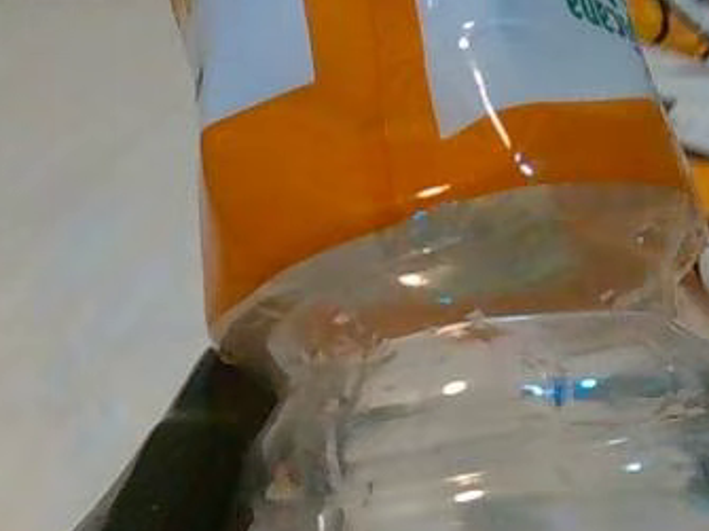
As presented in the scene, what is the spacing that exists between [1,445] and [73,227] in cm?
17.2

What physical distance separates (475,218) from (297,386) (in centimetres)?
2.3

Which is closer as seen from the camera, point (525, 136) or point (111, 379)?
point (525, 136)

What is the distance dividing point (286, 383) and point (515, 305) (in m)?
0.023

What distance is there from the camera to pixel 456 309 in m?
0.075

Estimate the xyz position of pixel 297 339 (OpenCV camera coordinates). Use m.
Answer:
(-0.005, 0.007, 0.079)

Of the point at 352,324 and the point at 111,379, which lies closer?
the point at 352,324

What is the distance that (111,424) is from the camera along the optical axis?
1.136 ft

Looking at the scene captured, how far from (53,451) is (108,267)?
132 mm

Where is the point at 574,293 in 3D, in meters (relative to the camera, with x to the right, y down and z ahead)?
(0.020, 0.003, 0.076)

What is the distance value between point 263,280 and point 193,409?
0.049ft

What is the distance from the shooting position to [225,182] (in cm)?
7.9

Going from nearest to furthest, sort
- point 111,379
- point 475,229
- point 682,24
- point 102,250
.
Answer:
point 475,229, point 111,379, point 102,250, point 682,24

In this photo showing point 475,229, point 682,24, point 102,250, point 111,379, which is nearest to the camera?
point 475,229

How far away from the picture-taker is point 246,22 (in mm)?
82

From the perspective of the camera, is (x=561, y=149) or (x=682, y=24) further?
(x=682, y=24)

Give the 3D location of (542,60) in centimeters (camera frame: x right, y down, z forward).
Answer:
(1.6, -1.8, 7.5)

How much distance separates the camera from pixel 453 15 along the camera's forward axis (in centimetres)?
7.5

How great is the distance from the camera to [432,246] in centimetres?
7.1

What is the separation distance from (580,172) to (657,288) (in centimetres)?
1.6

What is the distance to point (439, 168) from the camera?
70 millimetres

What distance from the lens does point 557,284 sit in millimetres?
75

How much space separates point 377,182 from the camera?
0.071m
